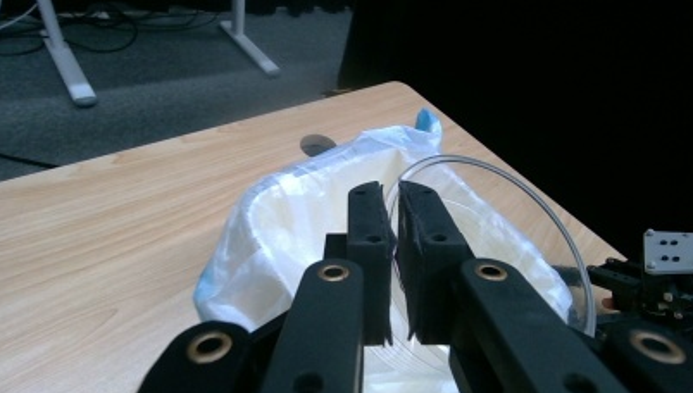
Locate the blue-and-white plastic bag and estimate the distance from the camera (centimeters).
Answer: (245, 237), 20.7 centimetres
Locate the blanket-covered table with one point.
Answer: No blanket-covered table visible
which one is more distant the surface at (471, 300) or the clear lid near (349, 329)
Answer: Clear lid not found
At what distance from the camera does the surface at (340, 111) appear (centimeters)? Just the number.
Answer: 55.2
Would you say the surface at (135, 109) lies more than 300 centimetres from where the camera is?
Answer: No
